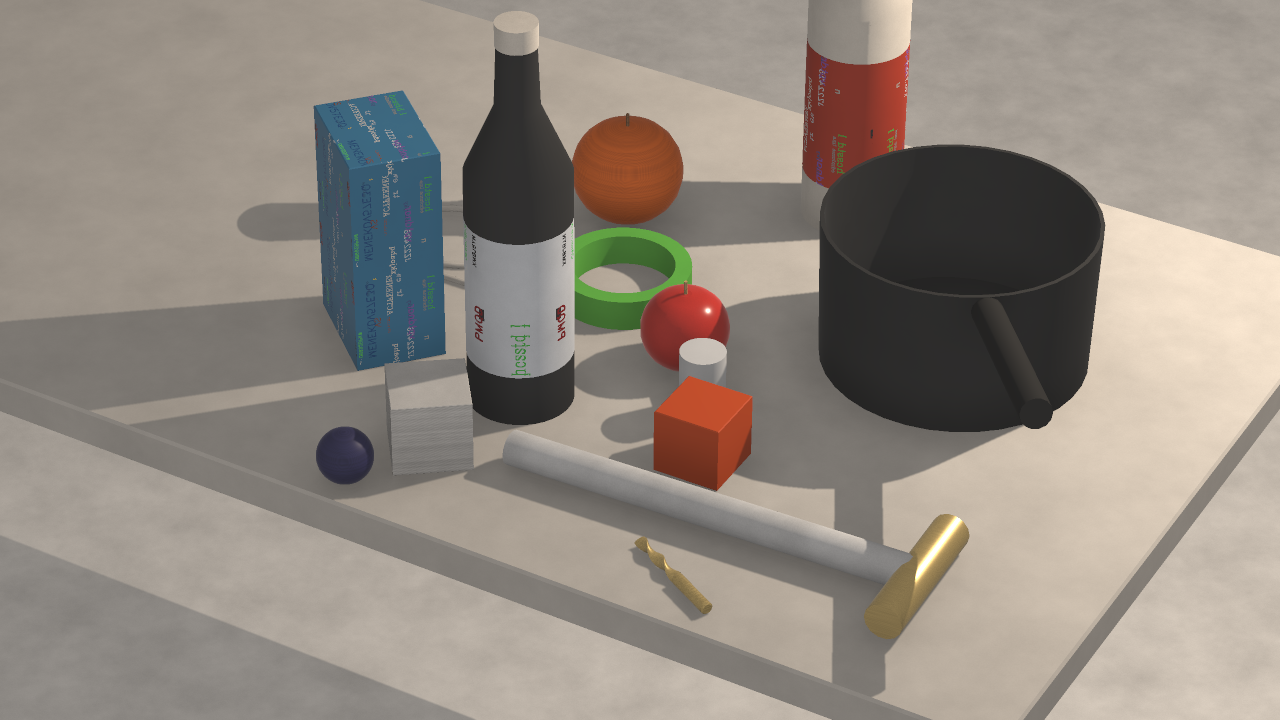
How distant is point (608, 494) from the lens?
2543mm

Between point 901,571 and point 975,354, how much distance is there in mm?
203

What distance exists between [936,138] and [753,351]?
4.762ft

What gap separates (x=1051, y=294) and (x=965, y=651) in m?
0.29

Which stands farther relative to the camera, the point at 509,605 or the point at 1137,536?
the point at 509,605

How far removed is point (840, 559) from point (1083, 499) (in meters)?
0.19

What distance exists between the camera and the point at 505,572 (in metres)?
2.50

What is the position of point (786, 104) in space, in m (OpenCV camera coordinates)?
(0.163, -0.284, 4.169)

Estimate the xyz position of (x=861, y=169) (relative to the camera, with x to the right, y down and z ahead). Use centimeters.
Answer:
(15.9, -13.7, 269.3)

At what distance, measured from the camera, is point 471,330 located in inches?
102.41

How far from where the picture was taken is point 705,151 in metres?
2.93

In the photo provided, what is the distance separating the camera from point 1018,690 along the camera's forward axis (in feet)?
7.84

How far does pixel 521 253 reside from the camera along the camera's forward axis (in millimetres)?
2542

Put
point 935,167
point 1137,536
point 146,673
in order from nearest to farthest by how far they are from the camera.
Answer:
1. point 1137,536
2. point 935,167
3. point 146,673

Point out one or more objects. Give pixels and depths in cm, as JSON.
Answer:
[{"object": "cube", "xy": [429, 416], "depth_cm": 254.9}, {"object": "bottle", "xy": [519, 244], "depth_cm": 253.8}]

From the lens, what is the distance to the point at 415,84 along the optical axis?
3007 mm

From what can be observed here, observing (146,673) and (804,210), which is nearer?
(804,210)

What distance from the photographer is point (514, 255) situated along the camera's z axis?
2.54 meters
